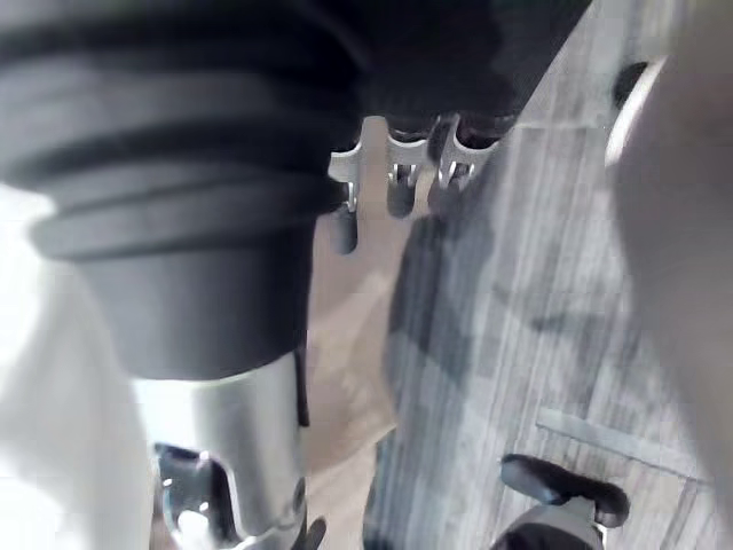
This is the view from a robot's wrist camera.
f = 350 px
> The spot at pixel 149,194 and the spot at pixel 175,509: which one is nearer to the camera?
The spot at pixel 149,194.
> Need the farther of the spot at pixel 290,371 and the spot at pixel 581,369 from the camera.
The spot at pixel 581,369.
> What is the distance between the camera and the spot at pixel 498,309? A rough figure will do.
About 23 inches.
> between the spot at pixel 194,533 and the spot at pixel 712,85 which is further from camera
The spot at pixel 712,85.
